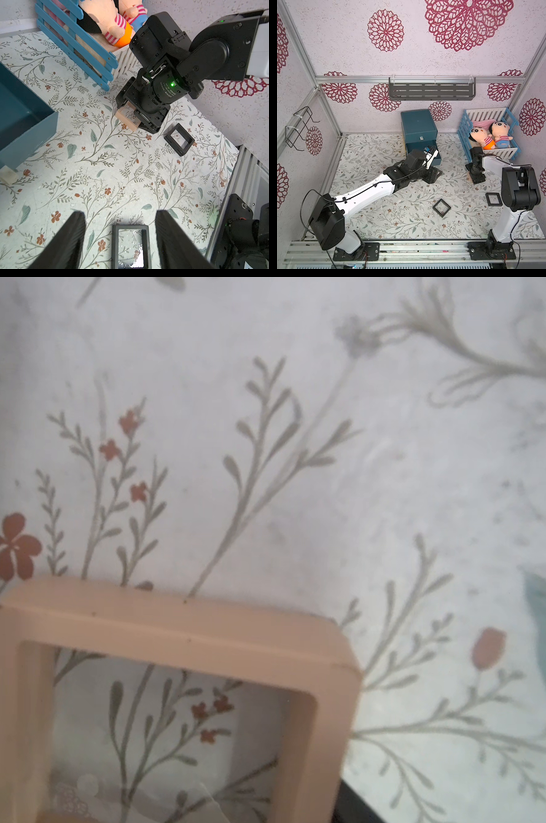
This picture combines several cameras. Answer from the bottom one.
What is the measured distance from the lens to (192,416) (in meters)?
0.08

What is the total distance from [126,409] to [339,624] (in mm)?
62

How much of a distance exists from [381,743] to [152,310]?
99 millimetres

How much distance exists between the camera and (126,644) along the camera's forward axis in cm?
7.1

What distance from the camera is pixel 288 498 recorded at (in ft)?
0.29

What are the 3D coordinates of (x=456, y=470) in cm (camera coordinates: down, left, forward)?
(-1.4, -3.2, 9.2)

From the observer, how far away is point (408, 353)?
3.41 inches

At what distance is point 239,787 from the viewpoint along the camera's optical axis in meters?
0.10

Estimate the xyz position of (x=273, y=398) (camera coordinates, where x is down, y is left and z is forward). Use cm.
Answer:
(-2.7, 0.1, 8.5)

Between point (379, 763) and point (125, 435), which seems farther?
point (379, 763)

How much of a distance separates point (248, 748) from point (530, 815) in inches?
2.41

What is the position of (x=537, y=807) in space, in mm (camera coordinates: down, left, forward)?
(53, -55, 109)

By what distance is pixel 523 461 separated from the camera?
9.3cm

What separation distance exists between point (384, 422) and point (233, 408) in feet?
0.09

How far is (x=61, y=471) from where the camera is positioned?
0.268 feet

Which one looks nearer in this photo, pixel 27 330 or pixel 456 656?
pixel 27 330

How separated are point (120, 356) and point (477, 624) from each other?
0.290 feet

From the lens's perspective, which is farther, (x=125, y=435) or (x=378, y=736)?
(x=378, y=736)

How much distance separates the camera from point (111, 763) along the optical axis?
0.10 meters

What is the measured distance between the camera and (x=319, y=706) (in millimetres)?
77

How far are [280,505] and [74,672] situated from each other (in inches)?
2.39
